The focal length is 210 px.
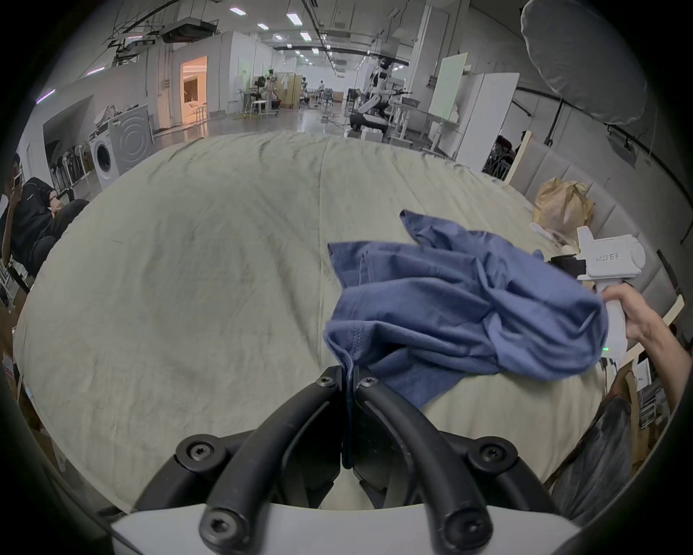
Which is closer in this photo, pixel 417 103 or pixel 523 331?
pixel 523 331

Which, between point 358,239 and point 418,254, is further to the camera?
point 358,239

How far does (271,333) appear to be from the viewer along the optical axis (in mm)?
186

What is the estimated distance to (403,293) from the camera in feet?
0.620

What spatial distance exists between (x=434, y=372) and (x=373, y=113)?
4233mm

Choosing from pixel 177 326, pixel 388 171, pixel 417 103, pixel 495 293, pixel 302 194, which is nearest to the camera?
pixel 177 326

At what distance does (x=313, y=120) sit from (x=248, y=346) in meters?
4.975

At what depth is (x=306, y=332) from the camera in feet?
0.636

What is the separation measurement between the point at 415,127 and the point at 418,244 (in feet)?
17.720

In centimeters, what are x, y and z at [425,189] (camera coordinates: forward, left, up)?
(48.6, -20.7, 23.6)

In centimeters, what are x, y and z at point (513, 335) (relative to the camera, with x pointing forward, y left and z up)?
(18.8, -20.0, -6.8)

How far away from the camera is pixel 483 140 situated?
77.45 inches

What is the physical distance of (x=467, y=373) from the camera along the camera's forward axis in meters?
0.181

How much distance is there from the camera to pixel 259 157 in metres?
0.477

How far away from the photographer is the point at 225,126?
3.127 metres

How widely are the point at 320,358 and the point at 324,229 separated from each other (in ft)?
0.619

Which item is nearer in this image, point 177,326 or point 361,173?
point 177,326

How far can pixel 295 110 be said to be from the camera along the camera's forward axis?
14.704 feet

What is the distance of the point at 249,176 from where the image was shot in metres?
0.388

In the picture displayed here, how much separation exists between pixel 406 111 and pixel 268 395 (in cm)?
446.8

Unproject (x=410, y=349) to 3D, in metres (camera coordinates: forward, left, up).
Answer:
(0.174, -0.058, -0.065)

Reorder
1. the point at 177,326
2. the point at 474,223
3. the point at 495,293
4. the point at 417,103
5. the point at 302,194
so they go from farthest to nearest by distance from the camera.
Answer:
the point at 417,103, the point at 474,223, the point at 302,194, the point at 495,293, the point at 177,326

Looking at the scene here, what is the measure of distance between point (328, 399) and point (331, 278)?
0.173 meters
